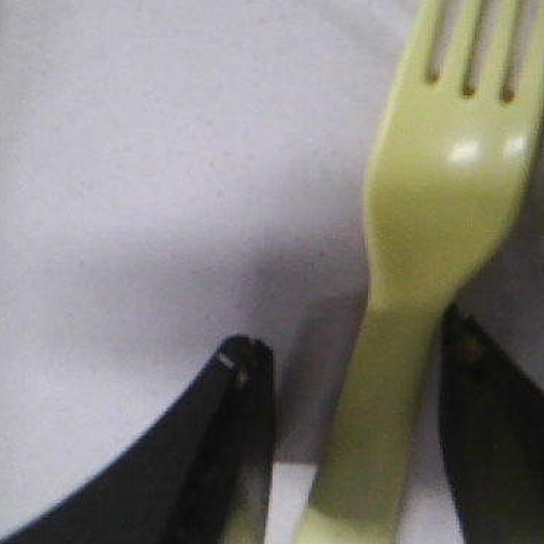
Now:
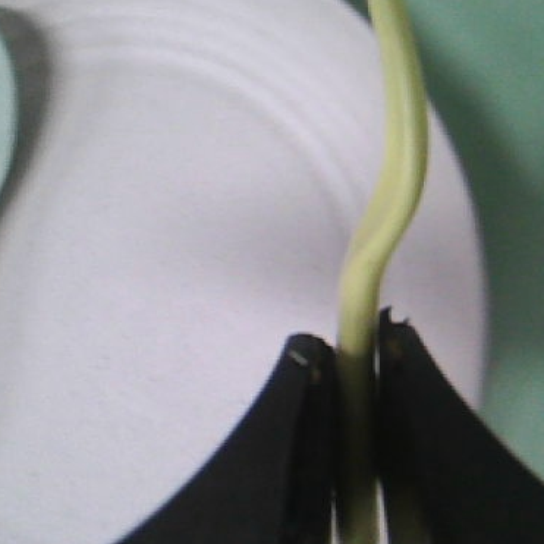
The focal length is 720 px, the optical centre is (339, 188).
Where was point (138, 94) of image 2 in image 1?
out of view
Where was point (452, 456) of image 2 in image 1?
on the gripper
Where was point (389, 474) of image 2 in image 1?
on the gripper
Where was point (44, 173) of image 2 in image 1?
out of view
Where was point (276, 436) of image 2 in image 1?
on the gripper
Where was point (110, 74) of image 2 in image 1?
out of view
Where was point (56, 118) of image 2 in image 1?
out of view
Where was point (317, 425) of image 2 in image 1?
on the gripper
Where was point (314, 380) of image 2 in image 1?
on the gripper
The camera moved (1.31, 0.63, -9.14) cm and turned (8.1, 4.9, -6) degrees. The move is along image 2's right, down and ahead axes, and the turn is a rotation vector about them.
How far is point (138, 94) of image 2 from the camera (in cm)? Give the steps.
Same point in image 1: out of view, so can't triangulate
Estimated depth ≈ 22.0 cm
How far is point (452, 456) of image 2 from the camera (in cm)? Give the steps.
Same point in image 1: it moves with the camera, so can't triangulate
Estimated depth ≈ 7.6 cm
